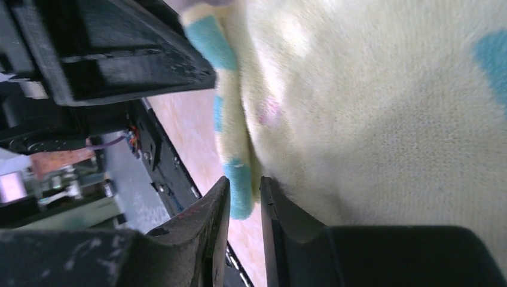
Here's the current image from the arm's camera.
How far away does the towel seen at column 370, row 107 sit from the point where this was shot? Close to 104 mm.
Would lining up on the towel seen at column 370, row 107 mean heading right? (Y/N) Y
